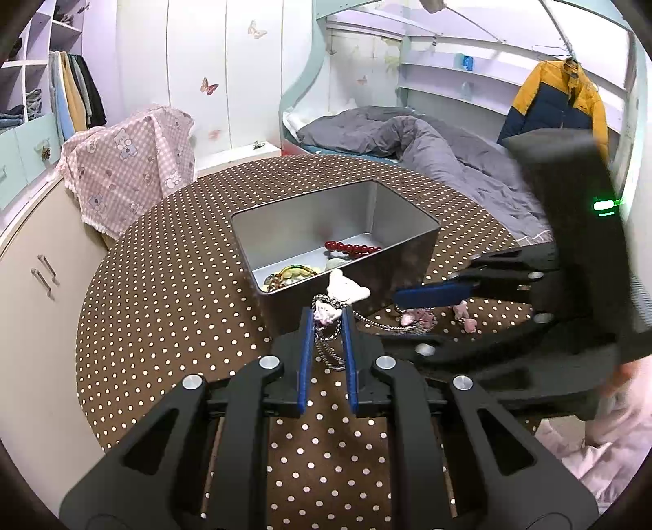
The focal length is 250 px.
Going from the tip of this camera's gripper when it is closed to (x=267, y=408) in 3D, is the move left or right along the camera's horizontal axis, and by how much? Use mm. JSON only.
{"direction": "left", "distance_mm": 18}

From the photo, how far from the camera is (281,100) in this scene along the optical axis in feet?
5.064

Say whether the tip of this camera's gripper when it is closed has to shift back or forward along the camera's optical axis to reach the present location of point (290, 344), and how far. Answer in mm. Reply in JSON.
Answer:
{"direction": "back", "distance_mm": 40}

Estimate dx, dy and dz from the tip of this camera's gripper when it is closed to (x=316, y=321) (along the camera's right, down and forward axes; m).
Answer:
(-0.005, -0.001, -0.013)

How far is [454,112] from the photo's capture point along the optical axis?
1.545 meters

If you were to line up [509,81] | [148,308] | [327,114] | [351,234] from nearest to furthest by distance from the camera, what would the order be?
1. [148,308]
2. [351,234]
3. [509,81]
4. [327,114]

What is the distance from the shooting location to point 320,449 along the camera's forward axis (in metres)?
0.117

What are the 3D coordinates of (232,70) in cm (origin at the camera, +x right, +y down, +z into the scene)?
(-61.6, -118.6, 124.8)

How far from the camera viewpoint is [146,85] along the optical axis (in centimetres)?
98.9

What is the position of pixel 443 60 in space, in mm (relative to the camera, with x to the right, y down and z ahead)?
(904, -1485, 1371)

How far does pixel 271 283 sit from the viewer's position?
0.660 feet

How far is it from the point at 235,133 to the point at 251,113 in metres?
0.179

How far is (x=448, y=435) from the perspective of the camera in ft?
0.169

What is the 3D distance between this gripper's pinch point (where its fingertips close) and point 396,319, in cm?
8.6

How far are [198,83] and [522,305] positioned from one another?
5.963ft

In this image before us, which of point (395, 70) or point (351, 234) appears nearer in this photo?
point (351, 234)

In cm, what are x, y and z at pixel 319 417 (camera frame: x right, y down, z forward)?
(-0.5, 10.4, 13.4)

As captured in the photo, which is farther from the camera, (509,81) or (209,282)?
(509,81)

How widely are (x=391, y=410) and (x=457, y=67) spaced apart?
81.47 inches

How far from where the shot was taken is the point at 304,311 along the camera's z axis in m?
0.113

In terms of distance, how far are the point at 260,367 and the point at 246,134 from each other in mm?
1816

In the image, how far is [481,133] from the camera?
141.4cm

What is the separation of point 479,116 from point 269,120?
4.967 feet

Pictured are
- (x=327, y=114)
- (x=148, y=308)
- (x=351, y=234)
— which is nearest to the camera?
(x=148, y=308)

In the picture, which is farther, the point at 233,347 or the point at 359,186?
the point at 359,186

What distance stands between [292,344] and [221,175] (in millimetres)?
410

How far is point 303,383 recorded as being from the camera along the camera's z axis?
72 millimetres
